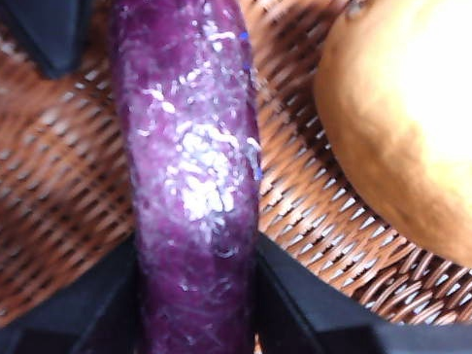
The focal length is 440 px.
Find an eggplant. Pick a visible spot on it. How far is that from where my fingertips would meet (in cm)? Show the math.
Where the fingertips would meet: pixel (196, 241), depth ≈ 13.3 cm
Eggplant: pixel (180, 44), depth ≈ 8.4 cm
Forward = object depth − fingertip depth = 8.4 − 13.3 = -4.9 cm
Right of the fingertips ≈ -0.3 cm
Down from the fingertips ≈ -4.7 cm
Straight-line distance = √(forward² + right² + down²) = √((-4.9)² + (-0.3)² + (-4.7)²) = 6.8 cm
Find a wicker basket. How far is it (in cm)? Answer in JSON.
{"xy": [5, 195], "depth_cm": 17.1}
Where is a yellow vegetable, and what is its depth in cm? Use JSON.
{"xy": [408, 78], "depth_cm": 12.1}
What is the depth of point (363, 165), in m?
0.14
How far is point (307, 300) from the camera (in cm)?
8.8
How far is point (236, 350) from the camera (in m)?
0.10
